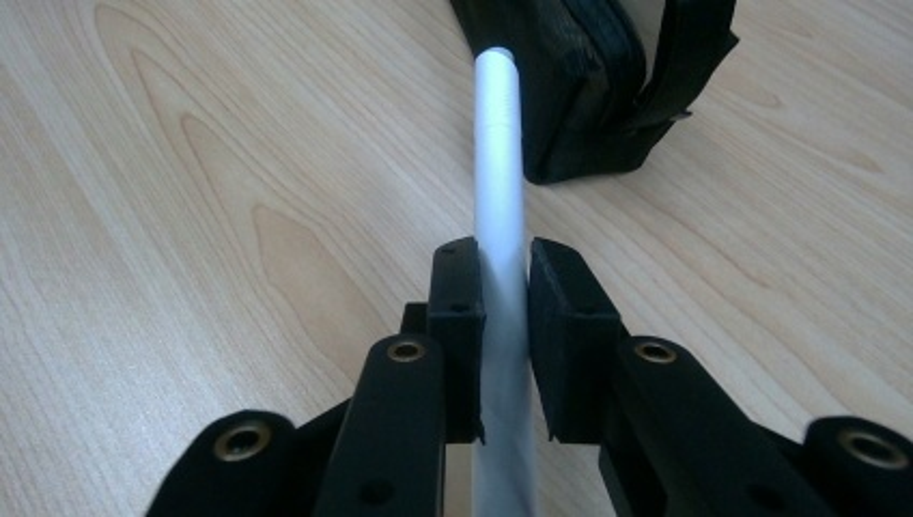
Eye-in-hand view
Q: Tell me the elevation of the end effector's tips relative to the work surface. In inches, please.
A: 2.0
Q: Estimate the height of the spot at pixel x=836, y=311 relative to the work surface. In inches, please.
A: 0.0
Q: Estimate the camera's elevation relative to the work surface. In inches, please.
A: 6.0
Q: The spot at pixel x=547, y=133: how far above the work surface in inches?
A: 1.1
